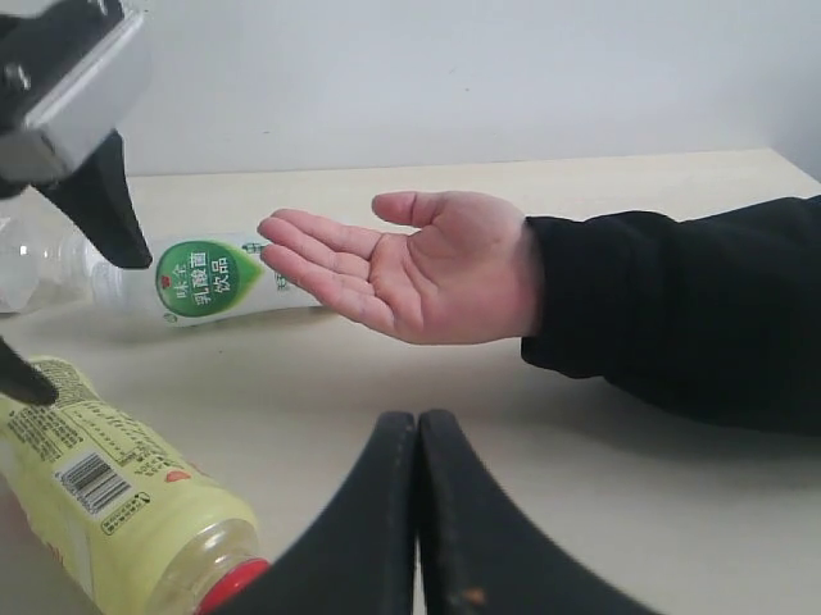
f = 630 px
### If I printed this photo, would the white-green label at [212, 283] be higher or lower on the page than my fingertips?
Higher

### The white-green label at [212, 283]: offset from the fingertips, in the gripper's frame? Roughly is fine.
Left 13 cm, down 7 cm and forward 29 cm

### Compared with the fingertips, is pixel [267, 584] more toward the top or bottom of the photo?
Bottom

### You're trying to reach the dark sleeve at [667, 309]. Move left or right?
Right

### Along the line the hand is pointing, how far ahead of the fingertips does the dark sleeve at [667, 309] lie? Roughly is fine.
17 cm

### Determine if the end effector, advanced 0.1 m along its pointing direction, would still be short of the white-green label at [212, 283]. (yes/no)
Yes

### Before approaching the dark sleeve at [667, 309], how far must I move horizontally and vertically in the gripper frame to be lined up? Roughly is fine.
Right 12 cm and down 4 cm

